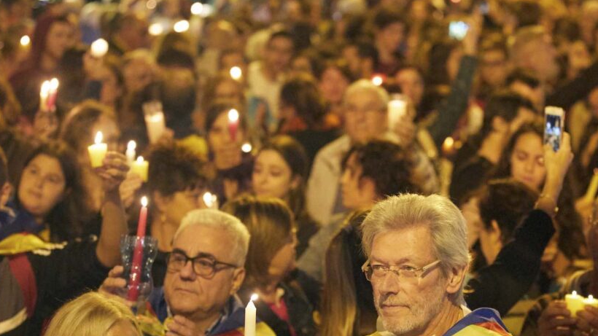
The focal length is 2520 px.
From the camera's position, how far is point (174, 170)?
39.4 ft

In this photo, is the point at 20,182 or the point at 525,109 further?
the point at 525,109

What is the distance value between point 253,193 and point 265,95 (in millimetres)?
7783

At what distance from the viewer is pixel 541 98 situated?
19.0 m

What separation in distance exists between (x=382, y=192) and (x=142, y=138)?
5.09 meters

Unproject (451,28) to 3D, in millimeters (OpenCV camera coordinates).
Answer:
(1424, -1305, 23483)

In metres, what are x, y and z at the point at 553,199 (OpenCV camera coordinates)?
(0.99, 0.12, 9.76)

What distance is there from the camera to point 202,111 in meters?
19.9

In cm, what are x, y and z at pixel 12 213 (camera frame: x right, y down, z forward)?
(-123, 19, 1084)

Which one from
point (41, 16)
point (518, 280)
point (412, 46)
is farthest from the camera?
point (412, 46)

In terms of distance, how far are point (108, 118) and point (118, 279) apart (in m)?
5.65

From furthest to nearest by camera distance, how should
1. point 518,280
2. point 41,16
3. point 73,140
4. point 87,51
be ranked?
point 41,16
point 87,51
point 73,140
point 518,280

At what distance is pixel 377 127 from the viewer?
1602cm

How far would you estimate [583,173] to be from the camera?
16.6 meters

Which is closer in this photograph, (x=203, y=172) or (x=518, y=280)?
(x=518, y=280)

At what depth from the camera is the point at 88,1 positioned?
47.9m

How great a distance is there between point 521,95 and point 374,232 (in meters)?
9.00

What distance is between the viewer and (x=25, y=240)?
10010mm

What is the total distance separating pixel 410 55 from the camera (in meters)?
26.9

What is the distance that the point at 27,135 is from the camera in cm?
1553

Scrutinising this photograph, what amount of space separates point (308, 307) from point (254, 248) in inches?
21.6

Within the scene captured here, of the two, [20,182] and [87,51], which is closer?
[20,182]

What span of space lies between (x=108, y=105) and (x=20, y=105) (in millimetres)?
1210
